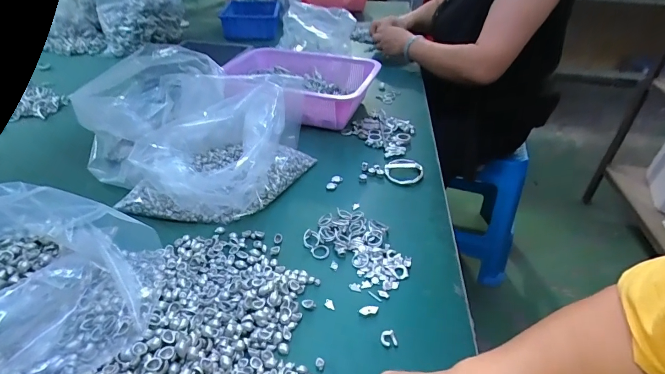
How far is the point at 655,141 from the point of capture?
1.645 meters

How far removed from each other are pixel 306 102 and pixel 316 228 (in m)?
0.254

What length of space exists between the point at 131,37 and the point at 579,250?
1715 millimetres

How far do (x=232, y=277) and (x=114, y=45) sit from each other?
36.17 inches

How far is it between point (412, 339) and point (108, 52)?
1.086 meters

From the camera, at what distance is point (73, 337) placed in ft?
1.027

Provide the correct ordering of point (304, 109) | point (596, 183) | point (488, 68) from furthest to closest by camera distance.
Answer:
point (596, 183)
point (488, 68)
point (304, 109)

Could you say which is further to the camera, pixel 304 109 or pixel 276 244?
pixel 304 109

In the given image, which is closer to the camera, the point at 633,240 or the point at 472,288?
the point at 472,288

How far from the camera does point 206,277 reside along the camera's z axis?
41.0cm

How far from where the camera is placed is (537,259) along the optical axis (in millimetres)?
1395

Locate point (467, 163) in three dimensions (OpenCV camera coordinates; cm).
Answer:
(37.5, -6.4, 101.6)

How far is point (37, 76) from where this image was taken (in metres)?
0.854

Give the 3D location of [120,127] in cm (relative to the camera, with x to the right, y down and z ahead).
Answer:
(-31.5, -8.9, 54.4)

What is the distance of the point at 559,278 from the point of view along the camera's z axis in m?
1.417

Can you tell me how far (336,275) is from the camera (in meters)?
0.421

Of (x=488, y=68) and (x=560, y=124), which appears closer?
(x=488, y=68)

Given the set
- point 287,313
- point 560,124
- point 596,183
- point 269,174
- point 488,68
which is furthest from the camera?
point 560,124

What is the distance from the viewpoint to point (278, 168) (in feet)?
1.784

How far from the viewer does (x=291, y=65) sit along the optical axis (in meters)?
0.840

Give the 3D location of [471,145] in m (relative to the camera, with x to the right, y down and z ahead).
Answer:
(0.373, -0.112, 0.979)

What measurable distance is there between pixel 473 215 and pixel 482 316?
0.462 m

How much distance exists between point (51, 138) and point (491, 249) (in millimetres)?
1211
